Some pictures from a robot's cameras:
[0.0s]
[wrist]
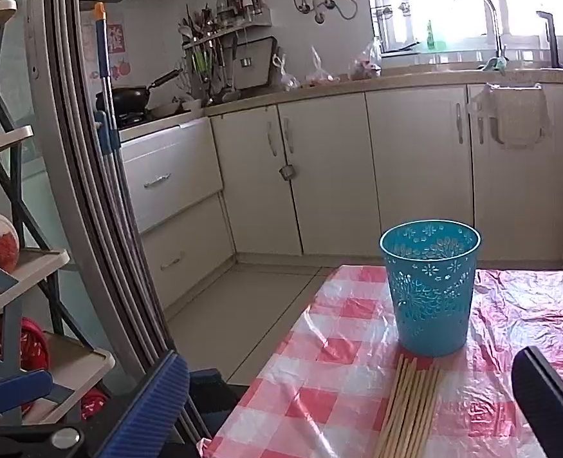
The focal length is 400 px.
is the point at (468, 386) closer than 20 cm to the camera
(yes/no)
no
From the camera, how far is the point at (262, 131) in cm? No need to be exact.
roughly 163 cm
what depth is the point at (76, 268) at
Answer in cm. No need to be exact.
roughly 63 cm
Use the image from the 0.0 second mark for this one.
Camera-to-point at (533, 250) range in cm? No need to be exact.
roughly 126 cm
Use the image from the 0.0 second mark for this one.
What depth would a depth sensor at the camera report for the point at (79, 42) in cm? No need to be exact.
roughly 51 cm
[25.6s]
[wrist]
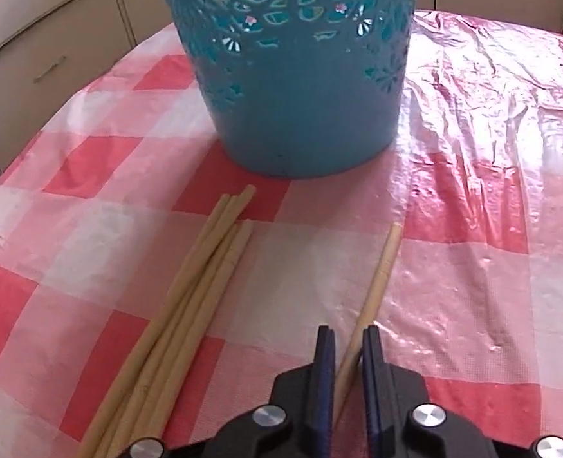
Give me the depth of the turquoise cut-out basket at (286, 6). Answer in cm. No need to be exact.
roughly 12 cm
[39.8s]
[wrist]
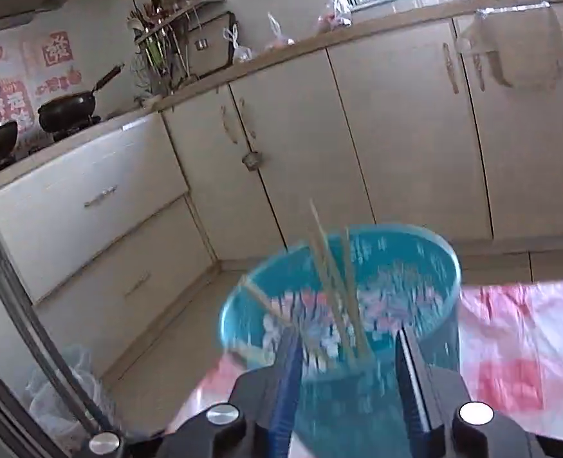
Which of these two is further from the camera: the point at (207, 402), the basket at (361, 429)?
the point at (207, 402)
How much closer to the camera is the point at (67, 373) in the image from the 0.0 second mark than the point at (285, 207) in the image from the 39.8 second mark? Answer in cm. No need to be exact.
91 cm
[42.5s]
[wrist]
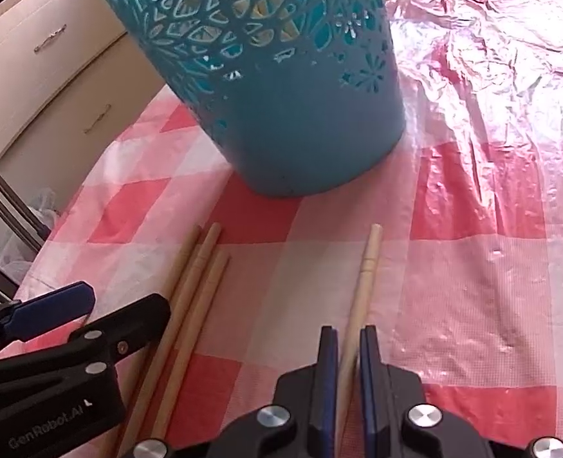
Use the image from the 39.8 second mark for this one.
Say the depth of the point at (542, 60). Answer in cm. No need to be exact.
roughly 70 cm
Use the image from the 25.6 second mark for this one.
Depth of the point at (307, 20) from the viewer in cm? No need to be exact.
roughly 13 cm
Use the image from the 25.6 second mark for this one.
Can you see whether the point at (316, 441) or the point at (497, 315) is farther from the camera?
the point at (497, 315)
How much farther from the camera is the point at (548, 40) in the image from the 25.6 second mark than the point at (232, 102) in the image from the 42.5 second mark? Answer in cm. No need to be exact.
11 cm
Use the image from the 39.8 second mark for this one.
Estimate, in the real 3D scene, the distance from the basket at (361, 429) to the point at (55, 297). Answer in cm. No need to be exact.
roughly 116 cm
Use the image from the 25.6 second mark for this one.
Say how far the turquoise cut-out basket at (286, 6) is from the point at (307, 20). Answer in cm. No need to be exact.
roughly 1 cm
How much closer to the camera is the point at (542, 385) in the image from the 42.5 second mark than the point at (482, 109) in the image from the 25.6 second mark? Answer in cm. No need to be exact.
11 cm
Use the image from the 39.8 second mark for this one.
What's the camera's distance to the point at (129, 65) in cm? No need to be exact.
roughly 192 cm
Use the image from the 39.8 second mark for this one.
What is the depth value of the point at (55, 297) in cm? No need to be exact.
roughly 106 cm
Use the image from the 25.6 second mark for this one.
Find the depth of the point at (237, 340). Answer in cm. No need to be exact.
roughly 14 cm
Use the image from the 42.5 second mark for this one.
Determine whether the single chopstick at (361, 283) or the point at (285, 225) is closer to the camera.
the single chopstick at (361, 283)
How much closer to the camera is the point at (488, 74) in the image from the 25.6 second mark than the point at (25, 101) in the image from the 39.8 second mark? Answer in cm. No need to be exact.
124 cm
